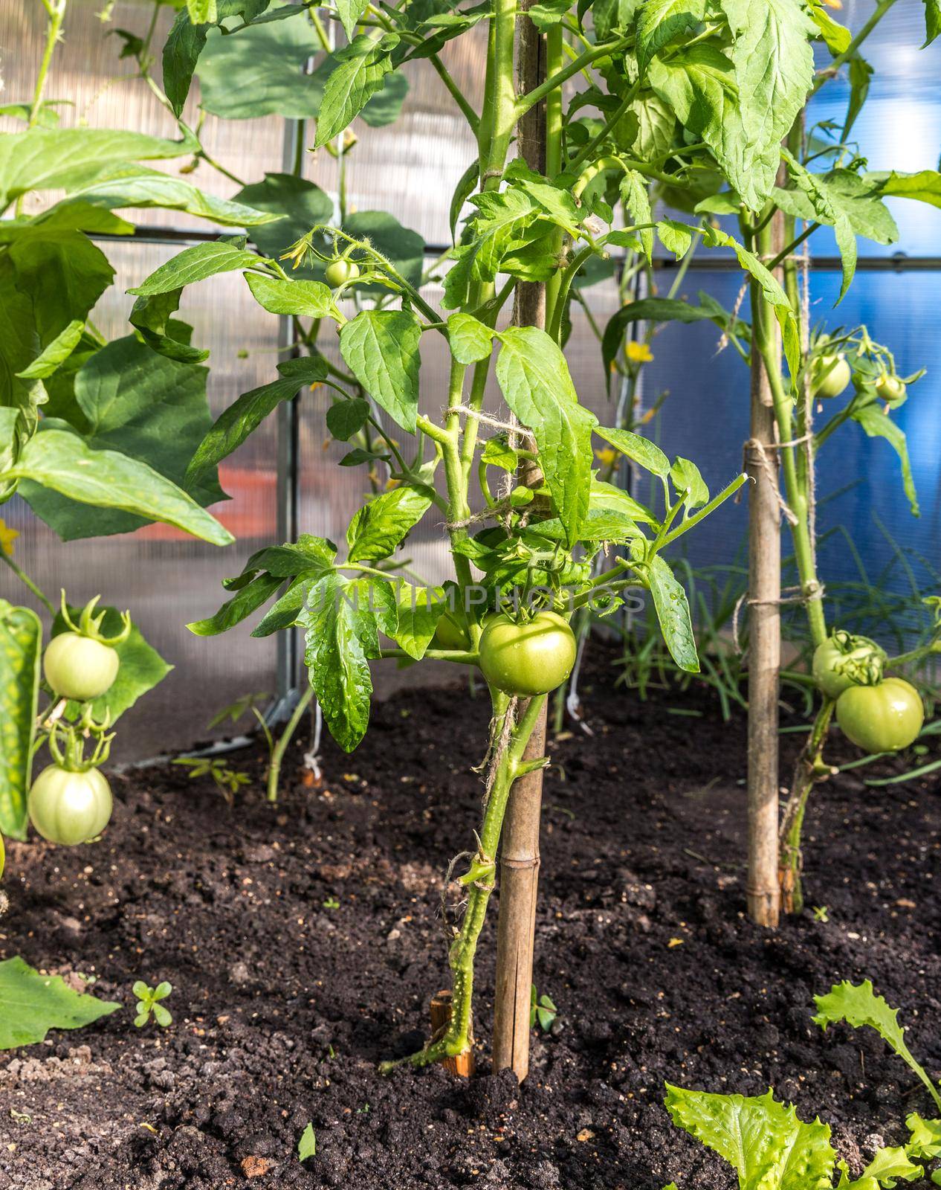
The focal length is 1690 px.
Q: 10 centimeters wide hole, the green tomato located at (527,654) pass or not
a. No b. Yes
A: b.
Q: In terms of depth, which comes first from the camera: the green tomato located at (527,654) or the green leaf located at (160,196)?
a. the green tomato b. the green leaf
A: b.
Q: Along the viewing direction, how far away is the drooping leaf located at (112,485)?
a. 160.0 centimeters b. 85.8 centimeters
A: b.
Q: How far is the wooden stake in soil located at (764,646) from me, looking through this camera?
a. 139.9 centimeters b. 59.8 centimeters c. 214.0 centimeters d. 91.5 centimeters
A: a.
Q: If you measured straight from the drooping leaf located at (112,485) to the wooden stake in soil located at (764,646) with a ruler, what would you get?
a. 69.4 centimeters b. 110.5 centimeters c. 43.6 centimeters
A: a.
